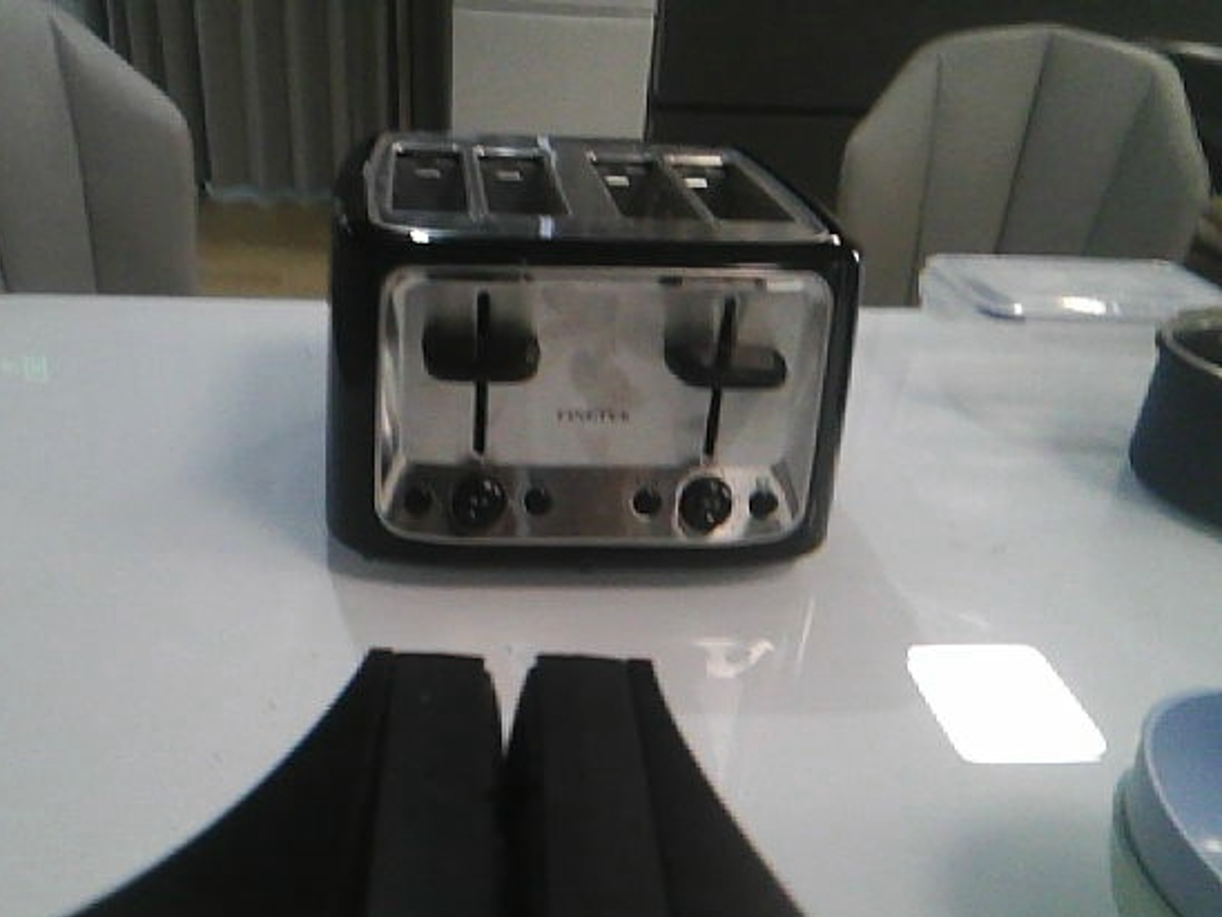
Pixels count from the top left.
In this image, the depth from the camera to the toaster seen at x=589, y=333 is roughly 0.505 m.
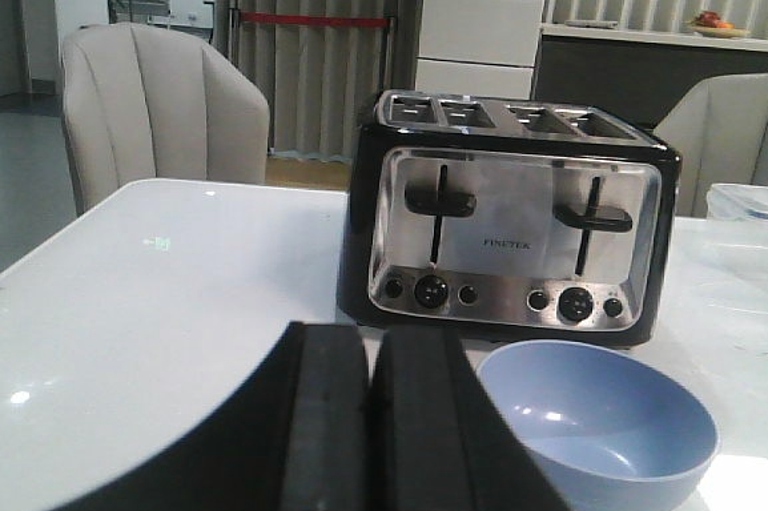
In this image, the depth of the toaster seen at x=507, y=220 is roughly 0.502 m.
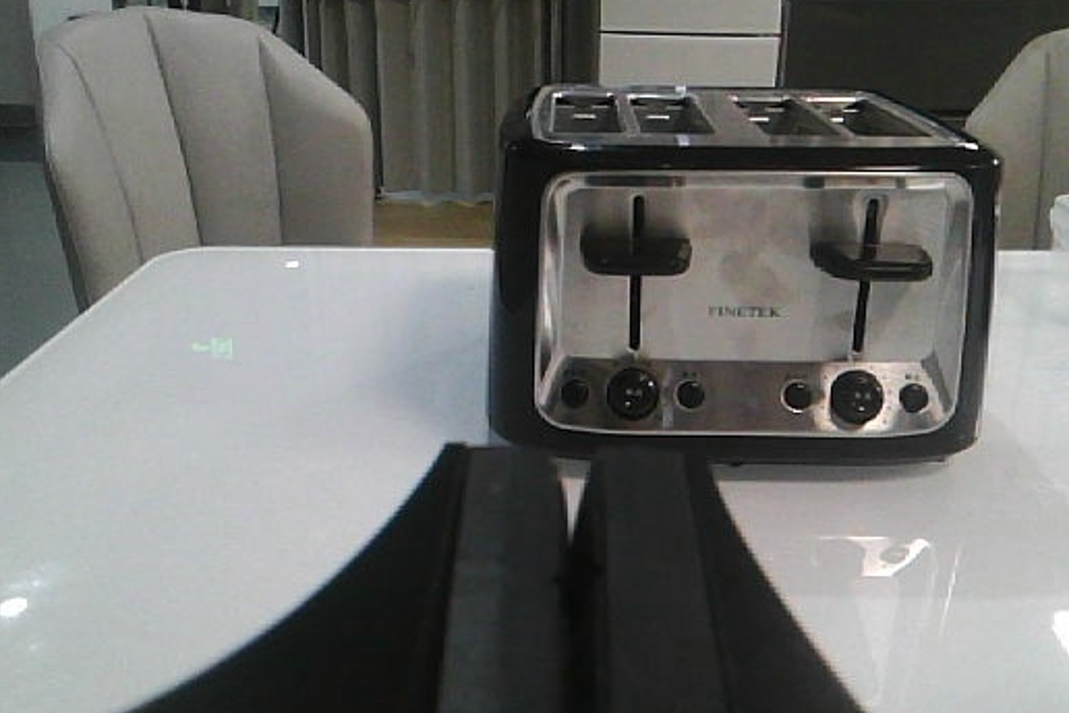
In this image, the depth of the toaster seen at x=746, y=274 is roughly 0.503 m.
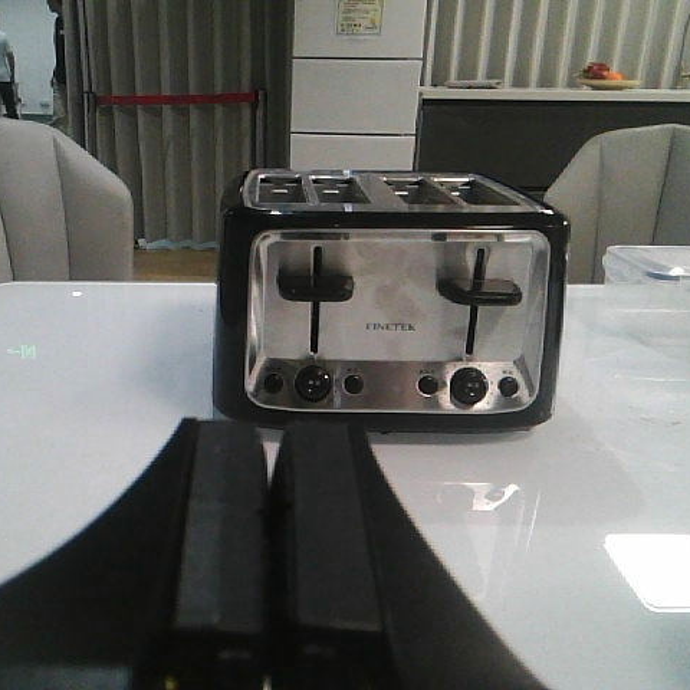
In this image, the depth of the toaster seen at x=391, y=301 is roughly 0.503 m.
